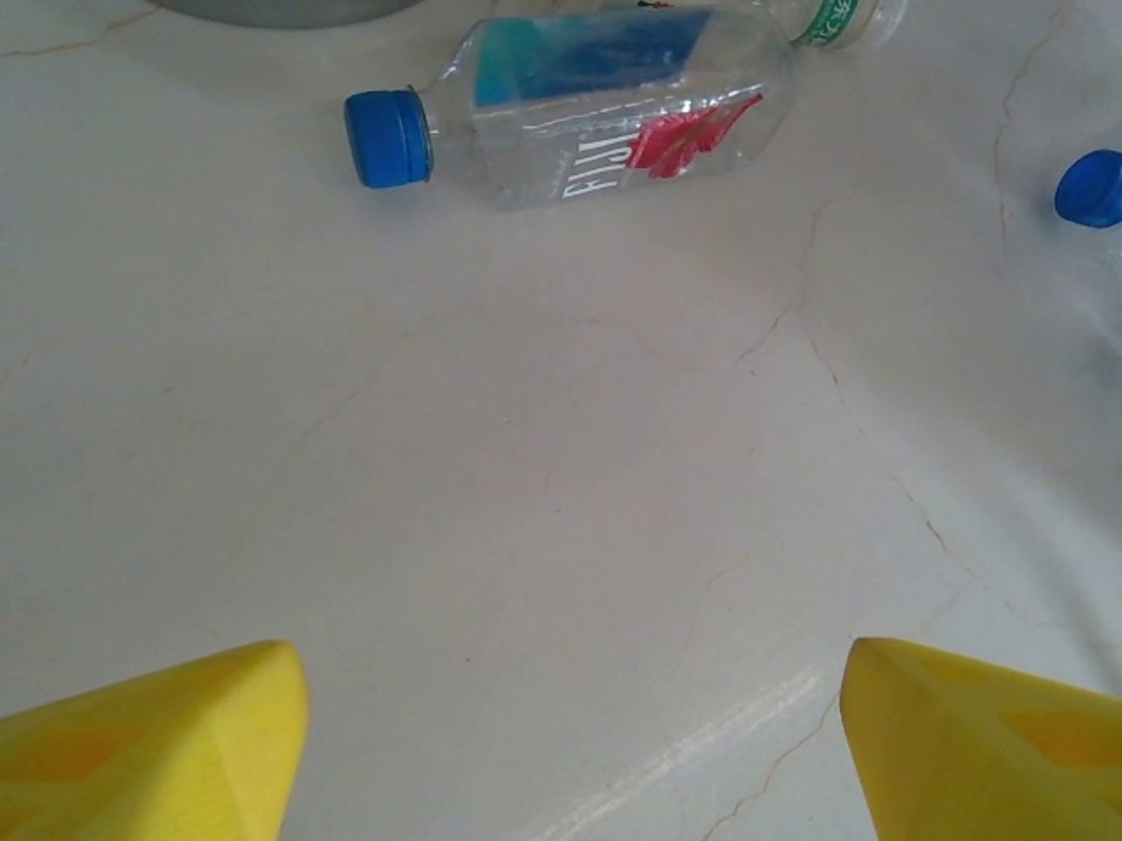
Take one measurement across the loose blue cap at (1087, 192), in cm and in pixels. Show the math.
Real size ≈ 3.3 cm
Edge pixels: (1087, 153), (1087, 226)
Size in the image = 226 - 153 = 73 px
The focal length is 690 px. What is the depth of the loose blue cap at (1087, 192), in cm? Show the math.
Depth = focal length * real size / size in the image = 690 * 3.3 / 73 = 31.2 cm
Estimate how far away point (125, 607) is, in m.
0.207
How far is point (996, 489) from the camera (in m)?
0.296
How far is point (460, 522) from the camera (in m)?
0.237
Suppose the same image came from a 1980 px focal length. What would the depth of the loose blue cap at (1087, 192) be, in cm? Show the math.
Depth = focal length * real size / size in the image = 1980 * 3.3 / 73 = 89.5 cm
